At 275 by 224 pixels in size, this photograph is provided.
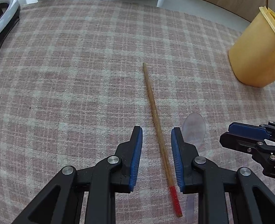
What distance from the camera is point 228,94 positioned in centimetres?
23.6

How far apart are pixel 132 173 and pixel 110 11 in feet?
0.94

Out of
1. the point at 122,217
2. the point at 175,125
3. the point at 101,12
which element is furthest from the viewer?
the point at 101,12

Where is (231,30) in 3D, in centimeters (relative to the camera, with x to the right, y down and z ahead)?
(25.9, -22.3, 31.4)

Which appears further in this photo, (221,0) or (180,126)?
(221,0)

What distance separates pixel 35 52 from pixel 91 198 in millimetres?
237

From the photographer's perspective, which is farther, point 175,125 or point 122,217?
point 175,125

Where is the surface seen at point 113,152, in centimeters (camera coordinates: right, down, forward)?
(-2.9, 4.8, 17.5)

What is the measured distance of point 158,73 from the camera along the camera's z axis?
22.0 cm

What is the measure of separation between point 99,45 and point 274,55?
29.0 cm

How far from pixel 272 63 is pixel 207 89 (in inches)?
5.19

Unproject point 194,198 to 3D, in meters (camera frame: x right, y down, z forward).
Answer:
(0.073, 0.121, 0.171)

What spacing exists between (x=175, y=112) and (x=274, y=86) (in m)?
0.34

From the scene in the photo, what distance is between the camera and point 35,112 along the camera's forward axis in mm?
168

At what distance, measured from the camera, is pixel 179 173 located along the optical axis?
7.5cm

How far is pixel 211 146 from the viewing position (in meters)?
0.20

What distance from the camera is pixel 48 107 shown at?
174 mm

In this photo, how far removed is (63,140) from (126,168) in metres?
0.12

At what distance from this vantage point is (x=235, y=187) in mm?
60

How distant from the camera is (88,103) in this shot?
0.19 meters

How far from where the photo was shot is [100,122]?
0.18 meters

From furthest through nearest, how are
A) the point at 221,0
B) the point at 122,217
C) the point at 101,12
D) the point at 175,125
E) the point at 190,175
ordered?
1. the point at 221,0
2. the point at 101,12
3. the point at 175,125
4. the point at 122,217
5. the point at 190,175

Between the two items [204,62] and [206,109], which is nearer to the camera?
[206,109]
